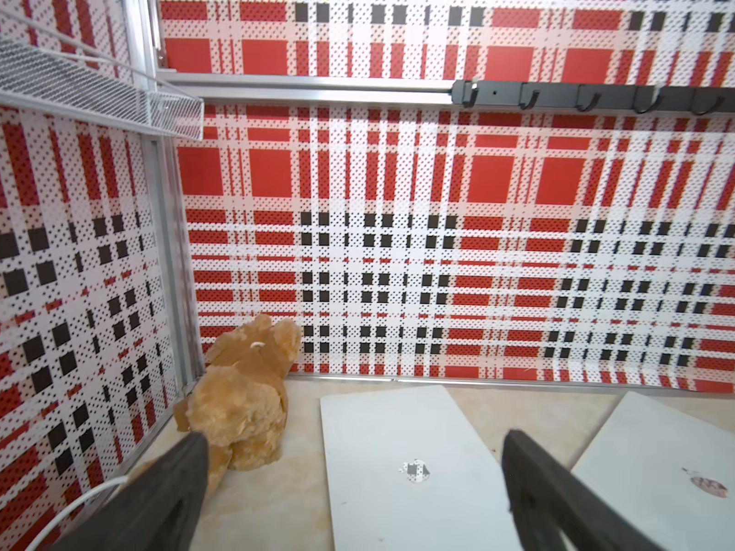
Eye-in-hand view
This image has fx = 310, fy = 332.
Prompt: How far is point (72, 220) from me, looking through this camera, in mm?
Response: around 344 mm

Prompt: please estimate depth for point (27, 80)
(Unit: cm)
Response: around 25.2 cm

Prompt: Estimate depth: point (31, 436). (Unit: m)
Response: around 0.309 m

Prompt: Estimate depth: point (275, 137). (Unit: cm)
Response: around 49.6 cm

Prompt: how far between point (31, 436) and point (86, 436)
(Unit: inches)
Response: around 3.0 in

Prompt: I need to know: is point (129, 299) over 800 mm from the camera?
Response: no

